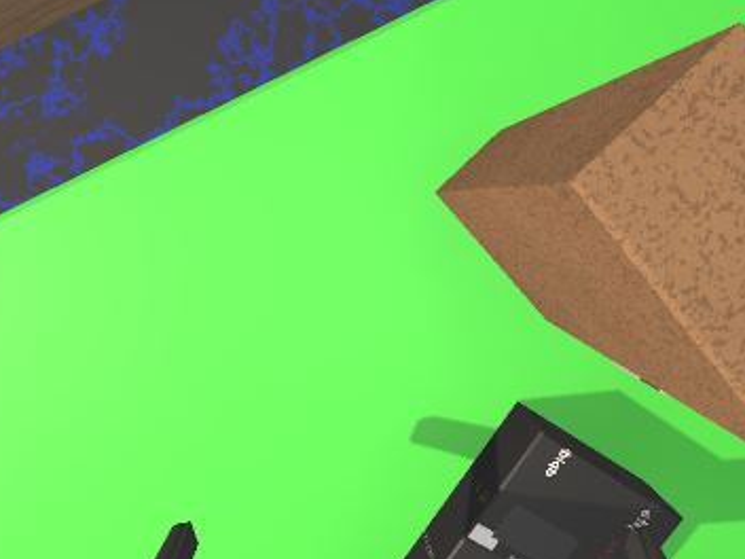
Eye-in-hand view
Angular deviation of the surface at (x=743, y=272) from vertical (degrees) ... 90°
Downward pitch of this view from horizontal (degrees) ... 82°
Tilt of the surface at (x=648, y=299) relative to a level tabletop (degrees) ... 89°
